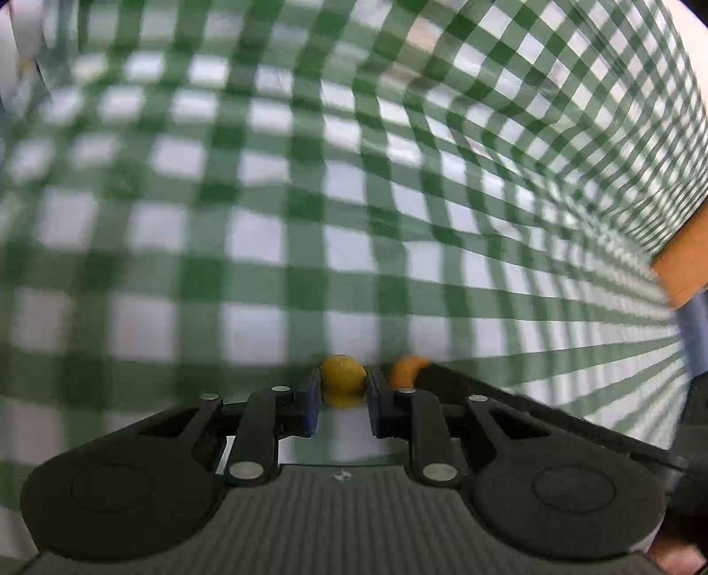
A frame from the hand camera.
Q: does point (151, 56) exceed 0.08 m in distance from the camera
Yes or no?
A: yes
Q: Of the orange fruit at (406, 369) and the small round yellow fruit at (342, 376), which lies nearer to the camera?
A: the small round yellow fruit
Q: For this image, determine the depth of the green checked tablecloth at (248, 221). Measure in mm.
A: roughly 194 mm
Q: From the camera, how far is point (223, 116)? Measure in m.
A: roughly 0.215 m
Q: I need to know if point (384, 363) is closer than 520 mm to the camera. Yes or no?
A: yes
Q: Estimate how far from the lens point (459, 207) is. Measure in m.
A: roughly 0.295 m
